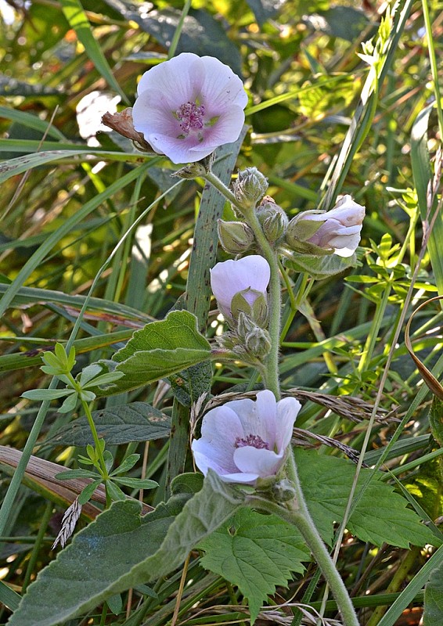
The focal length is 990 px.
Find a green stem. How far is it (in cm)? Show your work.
Location: (273, 284)
Endpoints: (210, 171), (279, 398)
Apparent size = √((279 - 210)² + (398 - 171)²) = 237 px
Actual size ≈ 8.3 cm
Distance from the camera = focal length · actual size / apparent size = 990 · 8.3 / 237 = 34.7 cm
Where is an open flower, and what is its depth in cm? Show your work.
Location: (189, 106)
Endpoints: (134, 126), (243, 88)
Apparent size = √((243 - 134)² + (126 - 88)²) = 115 px
Actual size ≈ 4.0 cm
Distance from the camera = focal length · actual size / apparent size = 990 · 4.0 / 115 = 34.4 cm
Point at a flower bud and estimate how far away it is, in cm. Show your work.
Location: (327, 229)
Endpoints: (286, 241), (363, 218)
Apparent size = √((363 - 286)² + (241 - 218)²) = 80 px
Actual size ≈ 2.9 cm
Distance from the camera = focal length · actual size / apparent size = 990 · 2.9 / 80 = 35.9 cm
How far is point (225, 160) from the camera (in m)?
0.462
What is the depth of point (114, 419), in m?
0.388
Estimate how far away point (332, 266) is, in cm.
37.5
